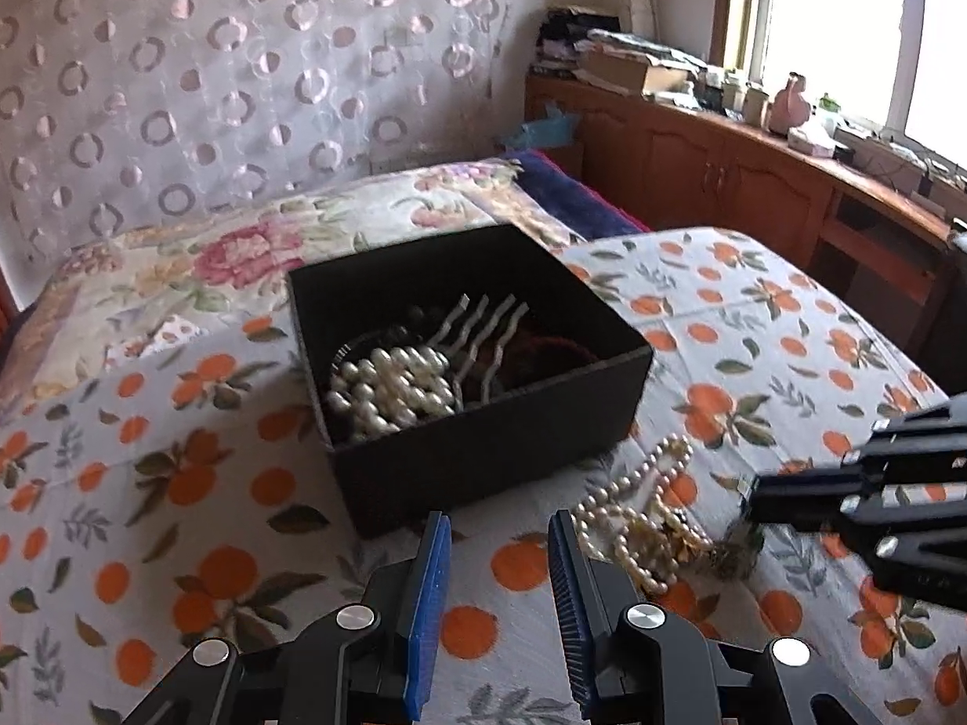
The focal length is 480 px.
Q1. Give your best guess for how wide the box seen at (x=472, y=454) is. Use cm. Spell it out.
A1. Thirteen centimetres.

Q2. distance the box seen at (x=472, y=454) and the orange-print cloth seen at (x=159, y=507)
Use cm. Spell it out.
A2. Fifteen centimetres.

